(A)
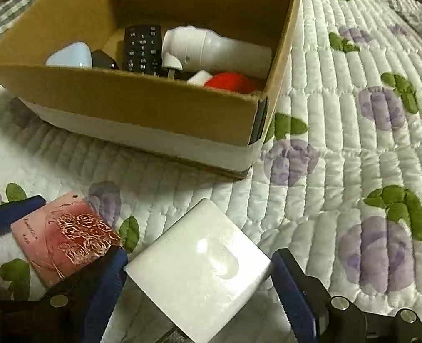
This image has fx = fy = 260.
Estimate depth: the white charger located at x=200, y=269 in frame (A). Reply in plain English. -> 100 millimeters or so.
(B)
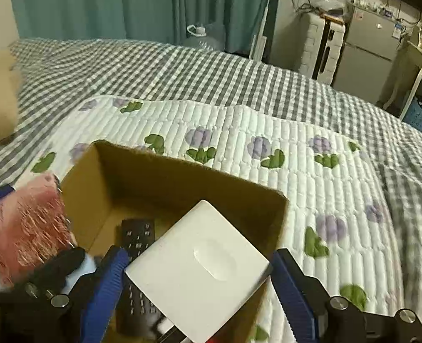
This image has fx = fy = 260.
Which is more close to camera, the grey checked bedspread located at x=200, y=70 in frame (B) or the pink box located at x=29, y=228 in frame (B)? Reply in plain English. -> It's the pink box.
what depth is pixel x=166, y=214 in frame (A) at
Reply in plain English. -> That's 197 millimeters.
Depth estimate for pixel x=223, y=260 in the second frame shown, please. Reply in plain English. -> Around 105 millimeters.
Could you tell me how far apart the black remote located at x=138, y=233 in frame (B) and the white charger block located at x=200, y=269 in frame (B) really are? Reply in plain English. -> Best guess: 218 millimeters.
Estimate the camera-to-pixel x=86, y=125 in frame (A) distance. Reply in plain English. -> Around 176 millimeters.
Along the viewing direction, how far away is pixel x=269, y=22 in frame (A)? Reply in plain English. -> It's about 240 millimeters away.
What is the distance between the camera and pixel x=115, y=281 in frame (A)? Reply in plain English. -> Around 87 millimeters.
